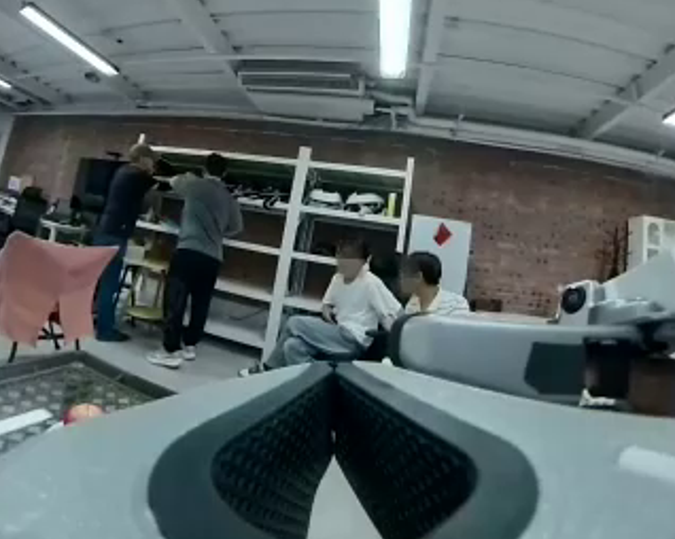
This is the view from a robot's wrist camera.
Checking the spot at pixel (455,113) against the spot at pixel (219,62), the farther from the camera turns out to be the spot at pixel (455,113).
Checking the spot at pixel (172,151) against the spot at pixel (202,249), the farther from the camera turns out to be the spot at pixel (172,151).
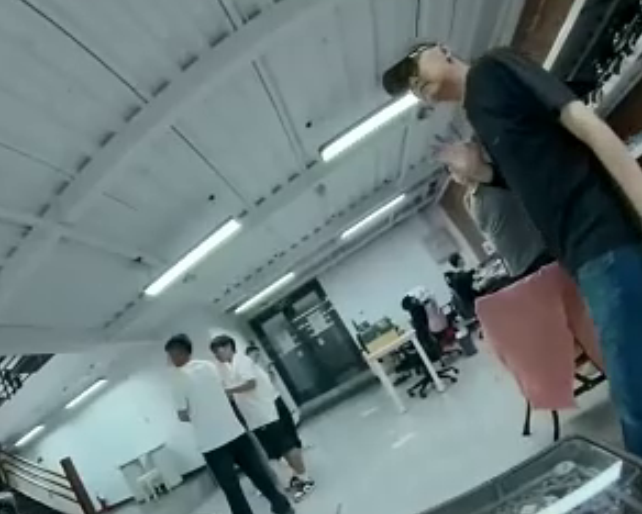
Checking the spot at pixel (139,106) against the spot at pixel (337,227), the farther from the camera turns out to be the spot at pixel (337,227).
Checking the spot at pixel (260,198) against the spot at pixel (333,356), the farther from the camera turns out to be the spot at pixel (333,356).
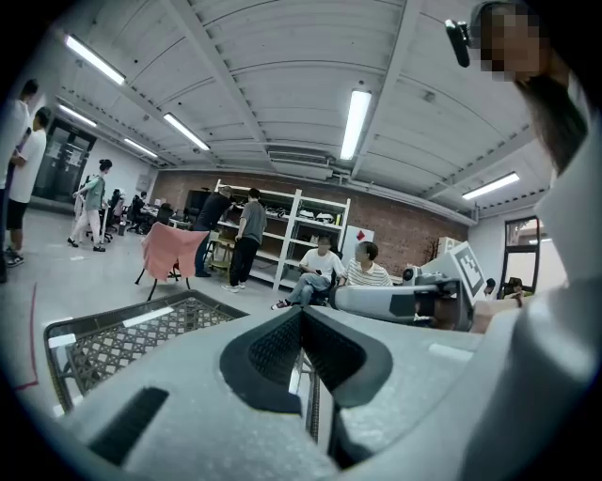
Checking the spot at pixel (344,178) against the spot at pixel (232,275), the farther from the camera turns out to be the spot at pixel (344,178).
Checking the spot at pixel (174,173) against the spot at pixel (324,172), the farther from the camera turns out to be the spot at pixel (174,173).
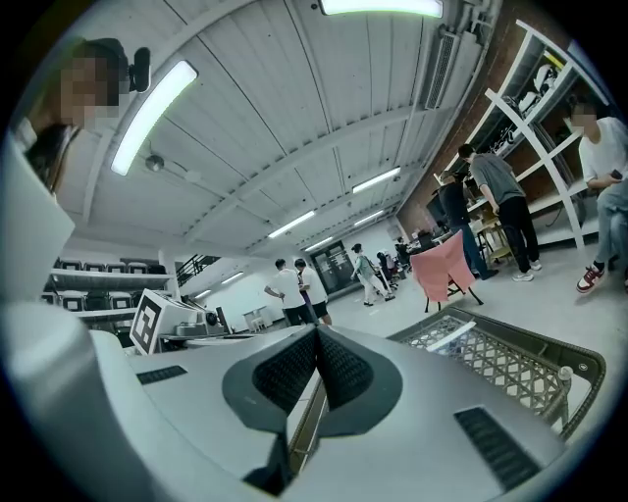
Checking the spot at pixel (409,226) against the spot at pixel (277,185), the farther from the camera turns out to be the spot at pixel (409,226).
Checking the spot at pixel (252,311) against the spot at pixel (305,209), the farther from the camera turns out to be the spot at pixel (252,311).
